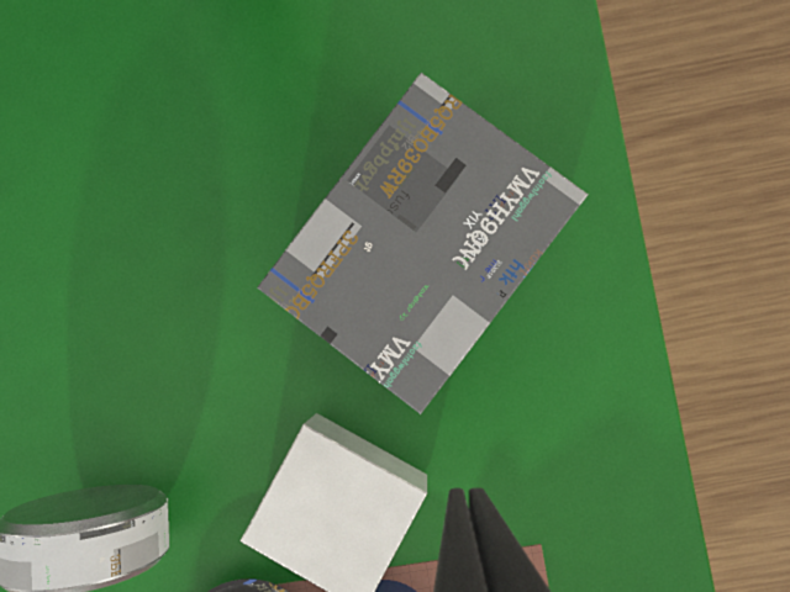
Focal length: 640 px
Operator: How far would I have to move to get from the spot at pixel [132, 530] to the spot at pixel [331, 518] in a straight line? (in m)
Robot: 0.102
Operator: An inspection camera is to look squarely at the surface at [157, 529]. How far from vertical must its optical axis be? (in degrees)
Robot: 85
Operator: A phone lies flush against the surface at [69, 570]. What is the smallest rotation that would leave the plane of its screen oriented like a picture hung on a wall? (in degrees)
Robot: 71
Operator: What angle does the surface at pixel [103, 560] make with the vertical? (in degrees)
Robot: 51
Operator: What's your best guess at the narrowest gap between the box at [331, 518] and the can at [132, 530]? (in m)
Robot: 0.043
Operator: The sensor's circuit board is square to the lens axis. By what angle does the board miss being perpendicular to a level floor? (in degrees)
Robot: 86
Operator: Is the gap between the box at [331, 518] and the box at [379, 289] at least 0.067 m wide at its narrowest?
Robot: No.
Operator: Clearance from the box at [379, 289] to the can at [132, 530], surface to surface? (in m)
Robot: 0.128
